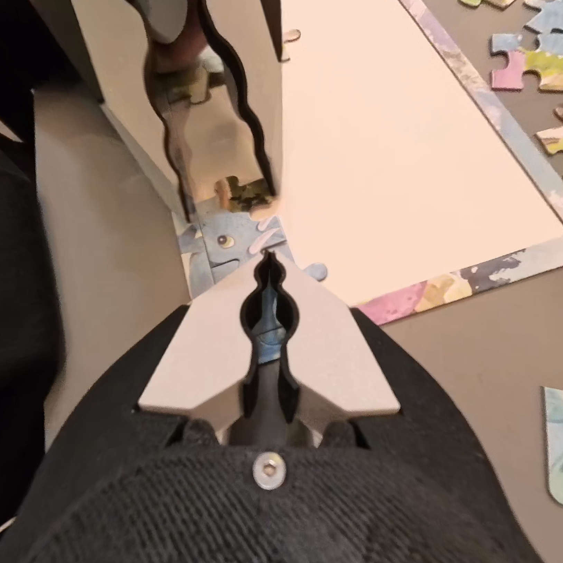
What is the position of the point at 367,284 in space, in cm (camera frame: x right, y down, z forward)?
(4.6, 0.2, 15.2)

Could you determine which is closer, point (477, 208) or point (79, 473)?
point (79, 473)

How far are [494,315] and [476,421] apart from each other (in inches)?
2.02

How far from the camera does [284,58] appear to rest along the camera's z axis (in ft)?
0.662

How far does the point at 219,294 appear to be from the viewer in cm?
9.9

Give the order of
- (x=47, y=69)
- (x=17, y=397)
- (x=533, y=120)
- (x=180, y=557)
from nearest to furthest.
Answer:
(x=180, y=557) → (x=17, y=397) → (x=533, y=120) → (x=47, y=69)

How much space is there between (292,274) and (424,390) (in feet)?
0.197

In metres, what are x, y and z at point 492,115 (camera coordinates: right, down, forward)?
(0.130, -0.103, 0.176)

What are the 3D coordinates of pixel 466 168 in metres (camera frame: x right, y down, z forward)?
(0.108, -0.067, 0.167)

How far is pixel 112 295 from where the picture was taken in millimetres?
161

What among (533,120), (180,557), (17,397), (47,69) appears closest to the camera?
(180,557)

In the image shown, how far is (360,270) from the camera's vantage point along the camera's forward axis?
154 millimetres

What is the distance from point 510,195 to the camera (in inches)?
6.30

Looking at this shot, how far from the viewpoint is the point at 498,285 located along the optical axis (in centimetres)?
14.7

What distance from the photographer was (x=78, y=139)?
19.7 centimetres

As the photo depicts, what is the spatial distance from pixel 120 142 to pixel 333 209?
16.0 centimetres

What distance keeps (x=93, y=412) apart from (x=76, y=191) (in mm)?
182

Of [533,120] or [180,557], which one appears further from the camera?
[533,120]

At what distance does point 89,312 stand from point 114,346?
0.028 metres

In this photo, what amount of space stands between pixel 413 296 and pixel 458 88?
0.477 feet

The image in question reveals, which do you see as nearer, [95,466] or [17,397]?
[95,466]

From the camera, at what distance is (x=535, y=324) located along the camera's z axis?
140 mm

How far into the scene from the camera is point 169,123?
0.637 feet
